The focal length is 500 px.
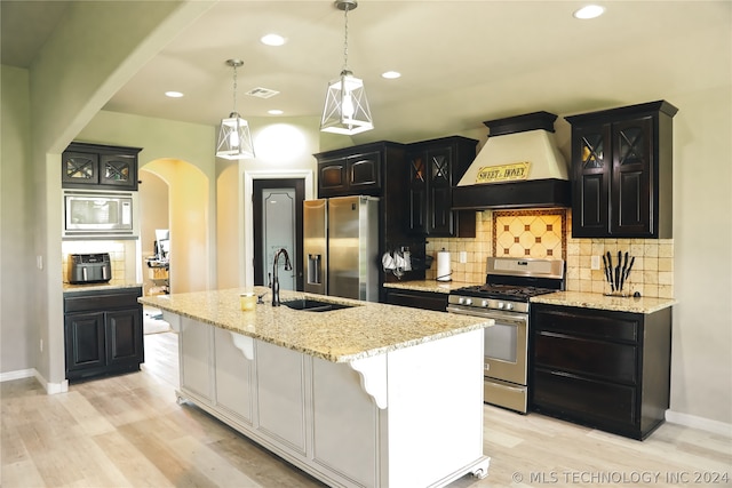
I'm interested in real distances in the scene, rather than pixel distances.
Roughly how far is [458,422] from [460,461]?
22cm

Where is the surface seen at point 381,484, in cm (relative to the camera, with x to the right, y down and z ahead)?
(7, 114, 239)

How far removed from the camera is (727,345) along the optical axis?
3535mm

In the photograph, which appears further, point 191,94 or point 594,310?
point 191,94

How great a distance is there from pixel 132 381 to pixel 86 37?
10.2 feet

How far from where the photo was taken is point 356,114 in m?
2.78

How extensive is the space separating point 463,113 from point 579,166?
1.34 m

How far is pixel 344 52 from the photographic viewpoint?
3.58 metres

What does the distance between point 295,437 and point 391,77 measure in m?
2.93

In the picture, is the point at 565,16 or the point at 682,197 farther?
the point at 682,197

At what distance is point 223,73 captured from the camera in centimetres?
421

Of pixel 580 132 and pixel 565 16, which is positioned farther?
pixel 580 132

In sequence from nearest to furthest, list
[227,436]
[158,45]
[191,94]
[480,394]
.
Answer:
[158,45] < [480,394] < [227,436] < [191,94]

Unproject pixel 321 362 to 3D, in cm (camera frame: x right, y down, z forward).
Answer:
(-23, 63, 265)

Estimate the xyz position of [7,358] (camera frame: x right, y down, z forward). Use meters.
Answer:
(-3.39, 1.08, 4.75)

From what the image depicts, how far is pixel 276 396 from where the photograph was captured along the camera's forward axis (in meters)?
3.01

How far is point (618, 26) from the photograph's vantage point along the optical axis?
3170mm

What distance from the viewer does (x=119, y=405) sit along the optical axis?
13.5 feet

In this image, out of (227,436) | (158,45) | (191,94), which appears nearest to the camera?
(158,45)

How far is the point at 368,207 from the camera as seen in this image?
5.11m

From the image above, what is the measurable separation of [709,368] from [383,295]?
2.80m

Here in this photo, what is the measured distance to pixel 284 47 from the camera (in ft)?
11.9

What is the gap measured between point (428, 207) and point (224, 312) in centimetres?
260
